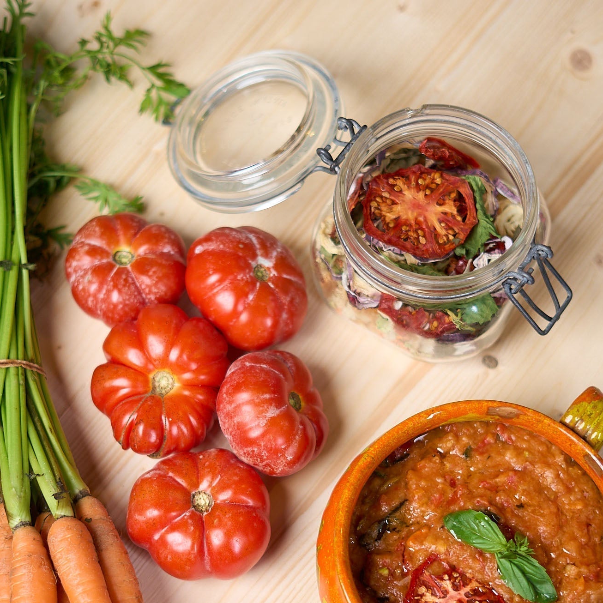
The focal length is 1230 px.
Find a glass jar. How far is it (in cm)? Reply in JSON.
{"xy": [354, 272], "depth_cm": 62.5}
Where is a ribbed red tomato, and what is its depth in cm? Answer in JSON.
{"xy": [161, 379], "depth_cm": 63.6}
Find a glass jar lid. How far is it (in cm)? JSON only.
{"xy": [254, 130], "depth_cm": 68.3}
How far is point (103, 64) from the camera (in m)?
0.684
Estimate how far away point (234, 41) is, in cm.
69.6
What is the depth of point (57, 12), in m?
0.702
